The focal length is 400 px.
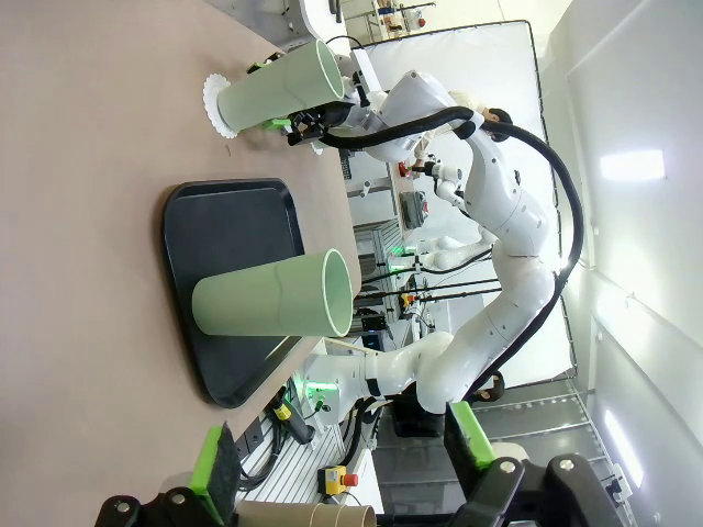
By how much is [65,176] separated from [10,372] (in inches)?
6.10

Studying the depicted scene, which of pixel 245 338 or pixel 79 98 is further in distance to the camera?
pixel 245 338

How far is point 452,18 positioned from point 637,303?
133.14 inches

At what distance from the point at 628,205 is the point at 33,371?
3.871m

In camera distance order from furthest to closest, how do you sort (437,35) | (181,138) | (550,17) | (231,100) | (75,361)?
(550,17), (437,35), (231,100), (181,138), (75,361)

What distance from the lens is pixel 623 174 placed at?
280.6 centimetres

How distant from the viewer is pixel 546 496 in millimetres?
91

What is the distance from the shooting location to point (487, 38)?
2.828 metres

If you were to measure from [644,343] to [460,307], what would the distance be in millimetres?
1819

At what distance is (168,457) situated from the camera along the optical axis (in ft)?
1.078

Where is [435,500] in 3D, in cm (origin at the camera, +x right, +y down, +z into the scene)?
(78.3, 196.4, 299.3)

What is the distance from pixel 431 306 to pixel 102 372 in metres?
2.584

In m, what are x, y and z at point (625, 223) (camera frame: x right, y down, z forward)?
(2.528, -0.439, 2.954)

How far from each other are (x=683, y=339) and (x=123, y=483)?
3310mm

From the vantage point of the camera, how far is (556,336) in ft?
11.655

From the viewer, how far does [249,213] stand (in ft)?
1.783

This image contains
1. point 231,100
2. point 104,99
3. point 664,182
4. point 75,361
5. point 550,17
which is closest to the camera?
point 75,361

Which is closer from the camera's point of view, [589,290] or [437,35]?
[437,35]

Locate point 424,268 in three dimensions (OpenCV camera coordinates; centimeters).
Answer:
(47.0, -2.2, 231.4)

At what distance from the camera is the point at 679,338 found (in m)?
2.210

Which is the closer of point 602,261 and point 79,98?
point 79,98

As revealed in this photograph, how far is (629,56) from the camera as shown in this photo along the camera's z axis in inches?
92.56

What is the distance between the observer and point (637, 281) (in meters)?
2.826
